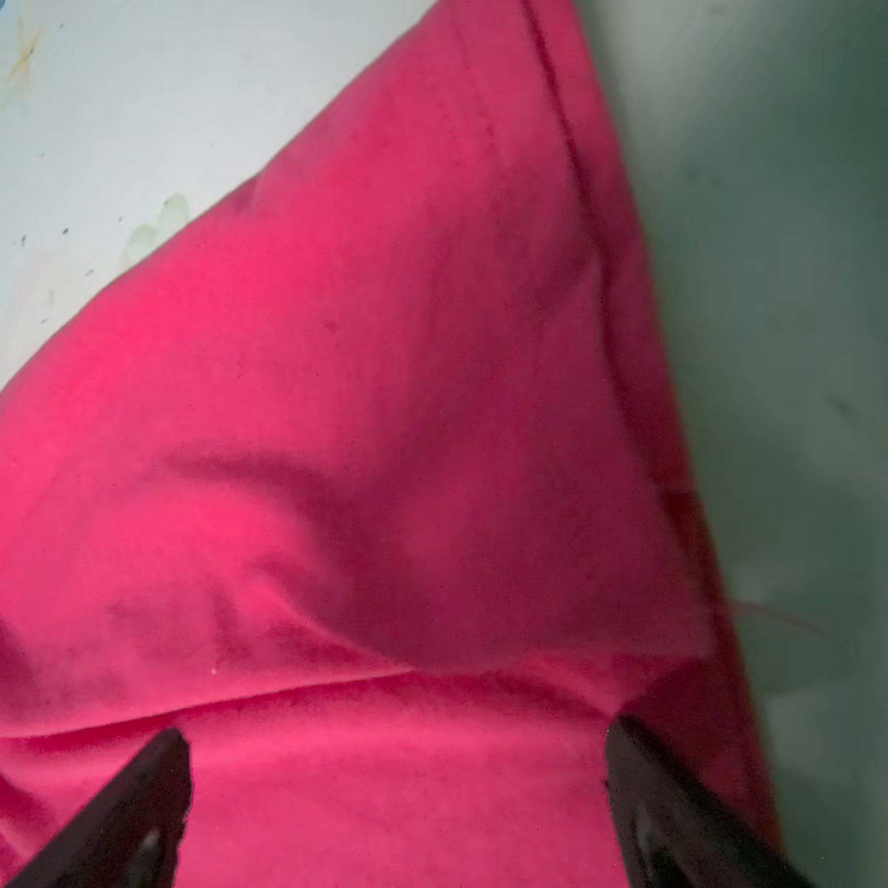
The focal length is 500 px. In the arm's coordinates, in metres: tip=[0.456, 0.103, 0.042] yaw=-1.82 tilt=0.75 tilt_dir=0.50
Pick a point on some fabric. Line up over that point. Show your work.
Fabric: at (311, 519)
Spot straight below the gripper: (431, 706)
Offset right in the picture ≈ -0.030 m
Offset up in the picture ≈ 0.038 m
Picture right, in the arm's axes = (cos(yaw), sin(yaw)) = (cos(-1.82), sin(-1.82)) = (-0.247, -0.969)
Picture up, in the arm's axes = (-sin(yaw), cos(yaw)) = (0.969, -0.247)
Move = offset right × picture right + offset up × picture up = -0.030 × (-0.247, -0.969) + 0.038 × (0.969, -0.247) = (0.044, 0.020) m
New position = tip + move = (0.456, 0.103) + (0.044, 0.020) = (0.500, 0.123) m
Distance to move = √(0.044² + 0.020²) = 0.048 m
Lined up already (within 0.02 m)? 0.048 ≥ 0.02, so no
